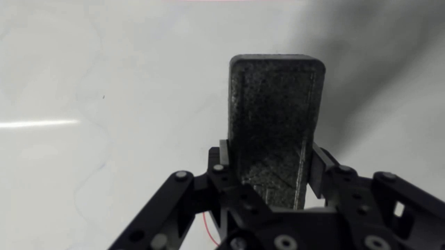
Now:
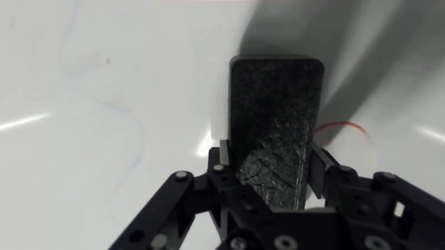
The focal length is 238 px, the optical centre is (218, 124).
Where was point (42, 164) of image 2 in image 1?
[45, 154]
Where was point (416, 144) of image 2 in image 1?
hidden
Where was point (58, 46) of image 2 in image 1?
[78, 82]
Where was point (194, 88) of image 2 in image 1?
[153, 125]
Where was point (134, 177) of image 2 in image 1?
[101, 178]
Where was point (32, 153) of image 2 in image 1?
[41, 145]
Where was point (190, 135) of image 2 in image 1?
[145, 156]
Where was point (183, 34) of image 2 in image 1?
[153, 90]
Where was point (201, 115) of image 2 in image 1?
[154, 144]
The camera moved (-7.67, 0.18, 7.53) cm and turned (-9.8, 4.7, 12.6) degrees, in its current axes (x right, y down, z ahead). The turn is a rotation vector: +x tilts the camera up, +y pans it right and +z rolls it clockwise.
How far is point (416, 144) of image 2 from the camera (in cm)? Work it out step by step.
Match in image 1: hidden, so can't triangulate
Estimated depth: about 17.8 cm
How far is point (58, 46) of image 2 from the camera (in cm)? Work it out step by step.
Match in image 1: (78, 82)
Lens distortion: small
Without the rotation = (78, 82) rotated by (9.8, -4.7, -12.6) degrees = (33, 73)
Parallax in y = 73 - 46 = 27 px
Pixels from centre = 73 - 124 = -51 px
Depth = (focal length * move down - pixels from centre * move ahead) / parallax = (238 * 0.18 - (-51) * 7.53) / 27 = (42.84 - (-384.03)) / 27 = 426.87 / 27 = 15.8 cm
